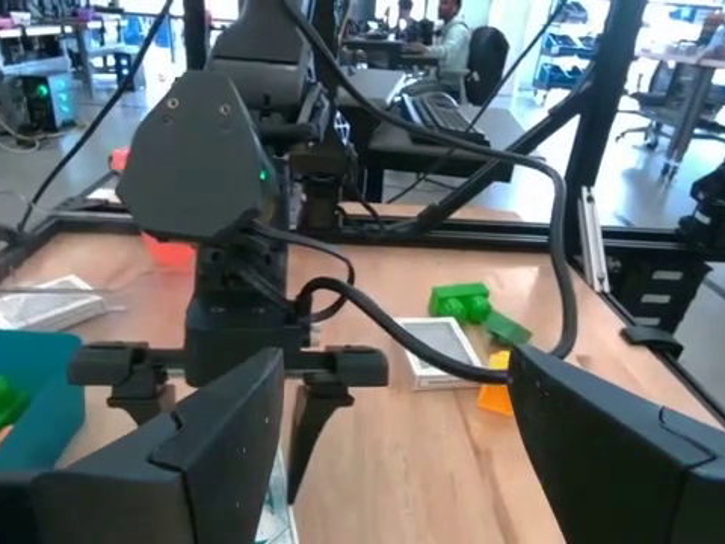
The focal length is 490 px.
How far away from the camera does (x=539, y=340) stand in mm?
527

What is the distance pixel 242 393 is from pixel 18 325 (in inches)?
18.48

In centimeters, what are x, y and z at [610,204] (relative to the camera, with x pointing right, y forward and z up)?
(160.1, 319.2, 43.3)

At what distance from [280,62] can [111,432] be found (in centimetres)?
29.5

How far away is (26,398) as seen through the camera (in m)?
0.359

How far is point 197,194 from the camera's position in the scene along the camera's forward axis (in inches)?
8.06

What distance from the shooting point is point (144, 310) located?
0.509m

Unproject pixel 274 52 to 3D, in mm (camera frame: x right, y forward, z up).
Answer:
(-53, 292, 132)

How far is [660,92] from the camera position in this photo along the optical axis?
179.11 inches

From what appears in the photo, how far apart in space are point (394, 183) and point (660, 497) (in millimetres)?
991

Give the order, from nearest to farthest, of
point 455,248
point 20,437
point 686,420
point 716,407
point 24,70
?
point 686,420 < point 20,437 < point 716,407 < point 455,248 < point 24,70

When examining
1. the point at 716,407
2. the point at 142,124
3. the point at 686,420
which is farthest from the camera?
the point at 716,407

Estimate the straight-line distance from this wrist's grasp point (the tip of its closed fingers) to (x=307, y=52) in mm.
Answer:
248

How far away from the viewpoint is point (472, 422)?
1.346 feet

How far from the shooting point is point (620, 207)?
314.2 cm

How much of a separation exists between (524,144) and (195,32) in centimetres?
69.5

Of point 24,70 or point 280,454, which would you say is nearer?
point 280,454

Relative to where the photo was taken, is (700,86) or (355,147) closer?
(355,147)

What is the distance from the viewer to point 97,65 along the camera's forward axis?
15.851 feet

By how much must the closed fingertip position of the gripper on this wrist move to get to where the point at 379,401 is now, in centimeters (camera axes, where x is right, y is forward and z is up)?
(0.8, 31.3, -9.2)

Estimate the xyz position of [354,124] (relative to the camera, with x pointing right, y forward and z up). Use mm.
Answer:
(-17, 973, 292)

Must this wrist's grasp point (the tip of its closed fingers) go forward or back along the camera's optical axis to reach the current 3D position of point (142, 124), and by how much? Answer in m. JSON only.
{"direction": "forward", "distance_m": 0.100}

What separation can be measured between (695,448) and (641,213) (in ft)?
11.433

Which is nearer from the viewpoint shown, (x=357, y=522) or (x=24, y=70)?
(x=357, y=522)

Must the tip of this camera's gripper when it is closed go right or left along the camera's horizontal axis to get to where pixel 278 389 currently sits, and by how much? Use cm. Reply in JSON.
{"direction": "left", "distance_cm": 2.4}

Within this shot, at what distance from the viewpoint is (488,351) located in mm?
500

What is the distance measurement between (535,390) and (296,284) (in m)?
0.510
